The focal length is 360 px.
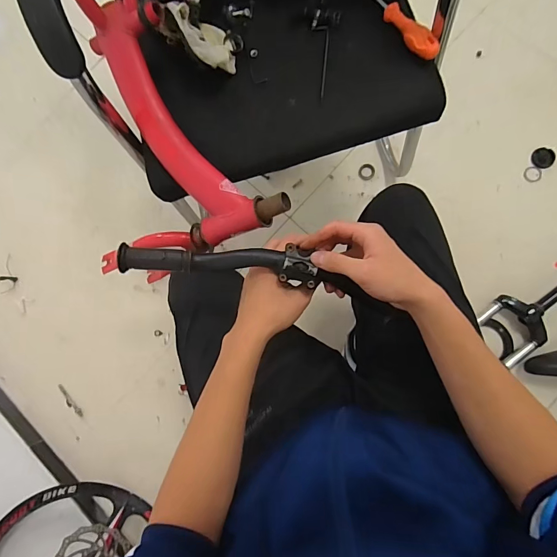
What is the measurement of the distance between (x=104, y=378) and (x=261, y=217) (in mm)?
777

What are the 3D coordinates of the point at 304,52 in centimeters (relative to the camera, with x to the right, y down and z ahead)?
(4.1, -35.5, 57.1)

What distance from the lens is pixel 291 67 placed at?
1.876 ft

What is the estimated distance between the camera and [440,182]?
1.009m

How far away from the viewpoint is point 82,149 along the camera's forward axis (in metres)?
1.083

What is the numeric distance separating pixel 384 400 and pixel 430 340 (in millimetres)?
124

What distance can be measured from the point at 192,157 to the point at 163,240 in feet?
0.536

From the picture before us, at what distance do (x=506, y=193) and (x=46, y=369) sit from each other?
4.461 ft

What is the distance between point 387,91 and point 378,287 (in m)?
0.353

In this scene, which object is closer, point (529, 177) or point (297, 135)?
point (297, 135)

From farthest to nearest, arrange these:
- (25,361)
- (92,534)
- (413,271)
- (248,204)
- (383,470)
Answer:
(25,361) → (92,534) → (248,204) → (413,271) → (383,470)

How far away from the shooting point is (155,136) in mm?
553

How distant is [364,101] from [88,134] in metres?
0.879

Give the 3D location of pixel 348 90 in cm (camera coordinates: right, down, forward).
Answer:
(10.6, -28.7, 55.7)

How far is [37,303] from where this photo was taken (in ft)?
3.537

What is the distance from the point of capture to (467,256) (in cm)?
97.0

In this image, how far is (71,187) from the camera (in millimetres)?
1100

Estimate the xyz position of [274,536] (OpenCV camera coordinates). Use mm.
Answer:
(-4, 227, 321)

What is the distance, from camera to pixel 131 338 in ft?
3.410

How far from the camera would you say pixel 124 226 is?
106.9 cm

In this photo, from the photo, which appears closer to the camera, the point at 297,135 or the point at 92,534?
the point at 297,135

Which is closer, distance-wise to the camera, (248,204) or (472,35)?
(248,204)

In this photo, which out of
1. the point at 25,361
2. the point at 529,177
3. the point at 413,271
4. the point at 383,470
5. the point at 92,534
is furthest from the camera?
the point at 25,361
